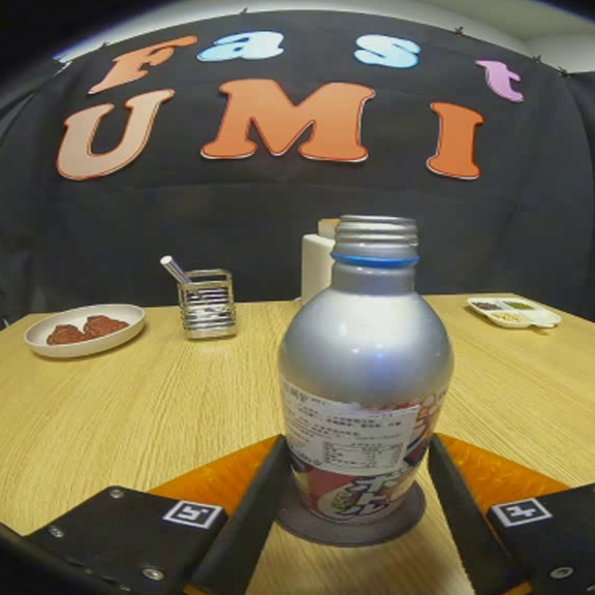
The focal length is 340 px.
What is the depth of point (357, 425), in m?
0.104
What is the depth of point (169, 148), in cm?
48.2
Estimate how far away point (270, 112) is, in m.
0.495
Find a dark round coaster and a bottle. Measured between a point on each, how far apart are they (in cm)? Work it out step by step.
Dark round coaster: pixel (334, 534), depth ≈ 13.7 cm
Bottle: pixel (366, 364), depth ≈ 9.9 cm
Offset in the image plane ≈ 10.7 cm
Depth offset = 13.7 - 9.9 = 3.8 cm
Distance = √(offset in the image plane² + depth offset²) = √(10.7² + 3.8²) = 11.4 cm
